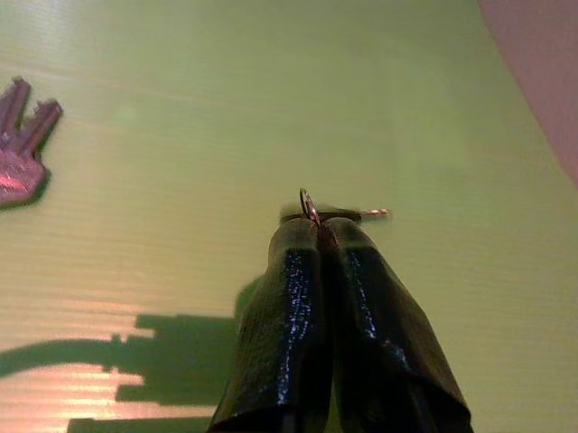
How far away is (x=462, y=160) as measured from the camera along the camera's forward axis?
0.176 m

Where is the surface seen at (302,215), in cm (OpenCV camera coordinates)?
(0.4, 0.0, 13.2)

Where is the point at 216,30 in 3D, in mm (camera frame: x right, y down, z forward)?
(-37, -93, 180)

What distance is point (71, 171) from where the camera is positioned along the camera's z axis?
12.3 centimetres

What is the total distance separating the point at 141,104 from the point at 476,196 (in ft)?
0.492

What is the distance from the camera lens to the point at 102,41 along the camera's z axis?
0.515ft

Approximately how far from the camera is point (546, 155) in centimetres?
19.6

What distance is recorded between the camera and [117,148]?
0.132 meters

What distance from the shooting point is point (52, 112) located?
0.131 metres

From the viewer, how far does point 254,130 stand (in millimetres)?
152

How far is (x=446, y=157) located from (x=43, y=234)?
166 millimetres

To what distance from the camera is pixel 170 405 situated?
9.9 cm

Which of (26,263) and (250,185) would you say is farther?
(250,185)

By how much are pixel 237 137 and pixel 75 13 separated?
9.7 cm

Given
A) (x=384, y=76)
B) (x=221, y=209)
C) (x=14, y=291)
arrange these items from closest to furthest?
(x=14, y=291), (x=221, y=209), (x=384, y=76)

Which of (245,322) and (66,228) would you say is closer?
(245,322)

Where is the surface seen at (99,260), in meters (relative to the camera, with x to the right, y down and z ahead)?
(-0.059, 0.014, 0.112)

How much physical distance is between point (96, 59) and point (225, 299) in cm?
11.6

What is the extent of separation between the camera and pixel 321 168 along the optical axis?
0.490 feet

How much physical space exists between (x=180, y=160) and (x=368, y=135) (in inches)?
3.33

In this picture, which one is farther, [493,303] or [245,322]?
[493,303]

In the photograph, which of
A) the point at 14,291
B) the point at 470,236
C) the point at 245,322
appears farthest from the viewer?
the point at 470,236

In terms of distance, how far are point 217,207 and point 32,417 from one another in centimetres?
7.6
